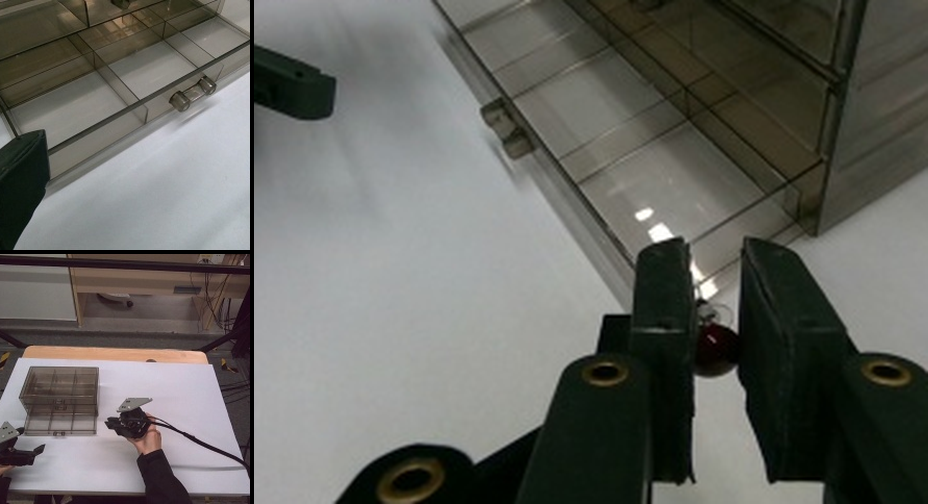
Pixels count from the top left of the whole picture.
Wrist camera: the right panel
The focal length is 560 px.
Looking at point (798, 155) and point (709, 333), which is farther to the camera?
point (798, 155)

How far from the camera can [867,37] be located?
0.130 m

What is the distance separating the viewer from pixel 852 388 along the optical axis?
6.2 cm

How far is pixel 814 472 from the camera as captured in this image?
0.075m

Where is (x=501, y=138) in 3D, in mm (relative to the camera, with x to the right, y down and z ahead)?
(-38, -49, 246)

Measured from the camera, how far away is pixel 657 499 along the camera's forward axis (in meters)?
0.162

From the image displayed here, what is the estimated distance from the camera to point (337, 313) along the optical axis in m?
0.228

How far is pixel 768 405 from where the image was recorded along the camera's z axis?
0.255ft

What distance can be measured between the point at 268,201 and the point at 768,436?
0.267 meters

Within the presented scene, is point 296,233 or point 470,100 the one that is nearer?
point 296,233

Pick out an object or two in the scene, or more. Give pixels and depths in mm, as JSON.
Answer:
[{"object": "small dark-red ball", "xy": [713, 348], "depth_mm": 92}]

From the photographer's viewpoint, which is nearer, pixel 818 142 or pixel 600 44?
pixel 818 142

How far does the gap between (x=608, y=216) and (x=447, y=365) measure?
0.270 ft

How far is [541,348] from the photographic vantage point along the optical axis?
199 millimetres

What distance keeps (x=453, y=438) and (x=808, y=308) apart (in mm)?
146

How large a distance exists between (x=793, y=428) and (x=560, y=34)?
0.278 metres

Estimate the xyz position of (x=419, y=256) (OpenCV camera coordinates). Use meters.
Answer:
(-0.068, 0.002, 0.237)

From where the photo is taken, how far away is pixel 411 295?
0.226 metres
